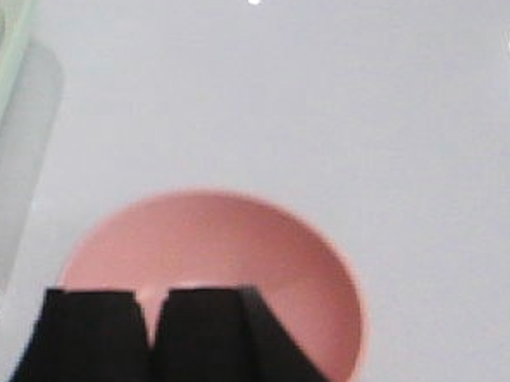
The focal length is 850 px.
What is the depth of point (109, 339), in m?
0.100
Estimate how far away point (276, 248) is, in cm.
40.9
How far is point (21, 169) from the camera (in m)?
0.504
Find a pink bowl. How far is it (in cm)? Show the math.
Location: (181, 238)
Edge pixels: (87, 235), (363, 311)
Size in the image = √((363 - 87)² + (311 - 235)²) = 286 px
Physical size ≈ 12.7 cm
Distance from the camera = focal length · physical size / size in the image = 850 · 12.7 / 286 = 37.7 cm
